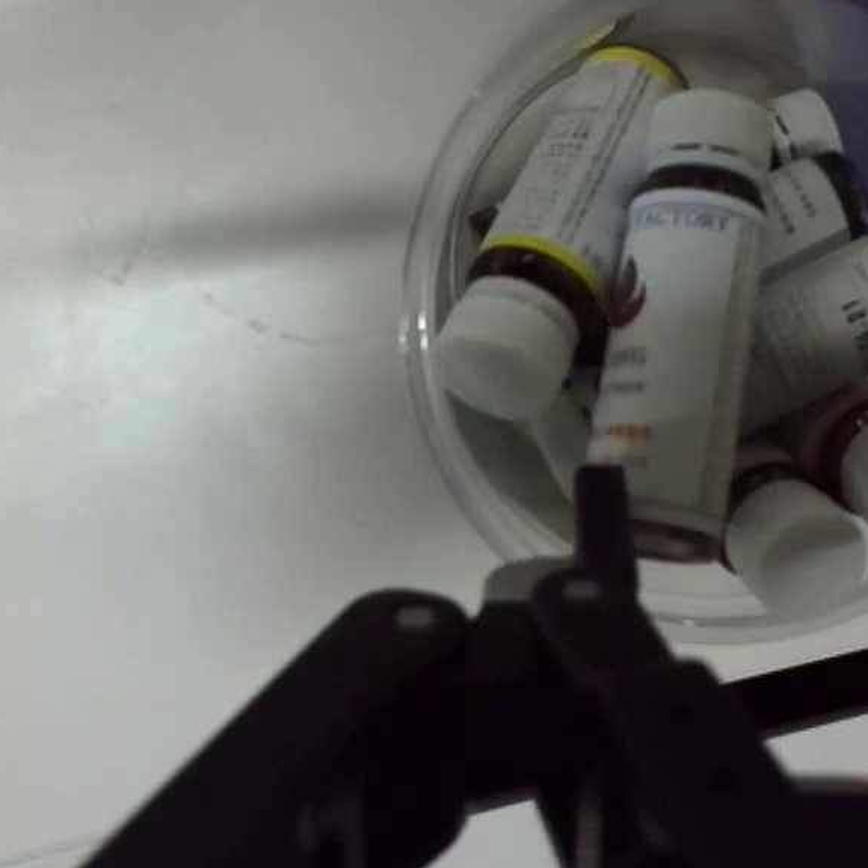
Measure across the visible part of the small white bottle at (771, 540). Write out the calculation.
Physical size ≈ 2.0 cm
Edge pixels: (738, 574), (822, 491)
Apparent size = √((822 − 738)² + (574 − 491)²) = 118 px
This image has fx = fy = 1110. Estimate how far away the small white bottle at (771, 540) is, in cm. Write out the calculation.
Depth = focal length × physical size / apparent size = 1110 × 2.0 / 118 = 18.8 cm
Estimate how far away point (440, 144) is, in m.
0.24
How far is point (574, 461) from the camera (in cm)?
20.4
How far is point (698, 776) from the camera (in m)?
0.09
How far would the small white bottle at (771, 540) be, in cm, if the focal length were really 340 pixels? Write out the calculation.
Depth = focal length × physical size / apparent size = 340 × 2.0 / 118 = 5.8 cm
